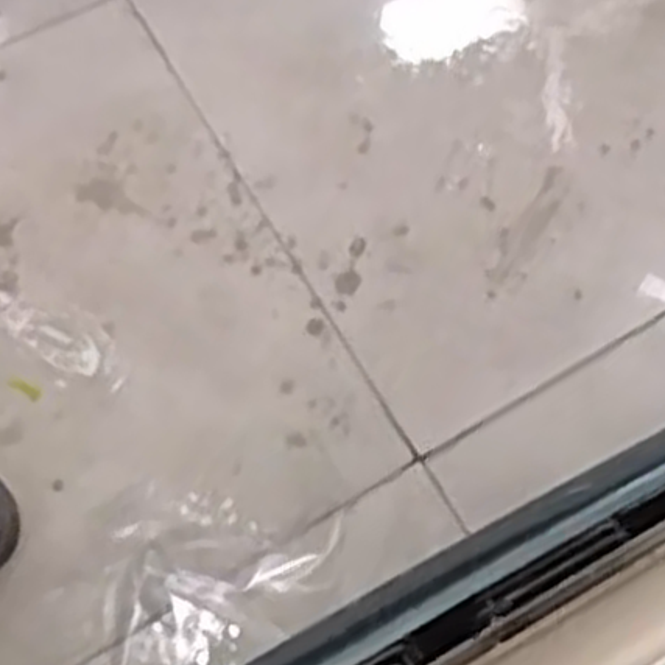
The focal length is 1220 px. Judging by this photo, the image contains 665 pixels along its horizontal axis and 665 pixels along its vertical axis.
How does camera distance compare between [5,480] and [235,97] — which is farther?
[235,97]

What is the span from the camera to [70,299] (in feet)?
4.15

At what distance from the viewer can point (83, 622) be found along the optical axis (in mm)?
1107

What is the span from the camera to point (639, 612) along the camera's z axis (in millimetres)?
286

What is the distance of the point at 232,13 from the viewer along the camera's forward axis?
1.41 metres

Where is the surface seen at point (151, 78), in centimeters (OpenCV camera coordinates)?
(-19.9, -28.0, 133.8)

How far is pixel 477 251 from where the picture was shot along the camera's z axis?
4.209 feet

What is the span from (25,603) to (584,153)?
2.425 ft

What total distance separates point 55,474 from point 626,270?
0.61 meters

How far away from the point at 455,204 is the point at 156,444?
1.320ft

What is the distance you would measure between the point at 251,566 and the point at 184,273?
32.2cm

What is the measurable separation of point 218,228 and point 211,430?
211 mm

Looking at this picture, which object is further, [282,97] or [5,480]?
[282,97]

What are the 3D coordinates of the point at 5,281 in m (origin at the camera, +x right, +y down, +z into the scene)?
(-0.337, -0.053, 1.266)

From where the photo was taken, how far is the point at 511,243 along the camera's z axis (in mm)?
1290

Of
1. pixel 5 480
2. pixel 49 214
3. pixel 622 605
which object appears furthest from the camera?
pixel 49 214

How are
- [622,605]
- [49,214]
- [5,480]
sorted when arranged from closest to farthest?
1. [622,605]
2. [5,480]
3. [49,214]

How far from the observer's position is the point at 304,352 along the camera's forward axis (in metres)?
1.23

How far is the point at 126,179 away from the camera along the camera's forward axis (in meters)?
1.29

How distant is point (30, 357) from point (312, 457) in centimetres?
29.8

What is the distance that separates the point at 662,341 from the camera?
1212mm

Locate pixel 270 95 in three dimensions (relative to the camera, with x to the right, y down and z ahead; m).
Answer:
(-0.069, -0.263, 1.347)

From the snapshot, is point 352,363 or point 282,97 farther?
point 282,97
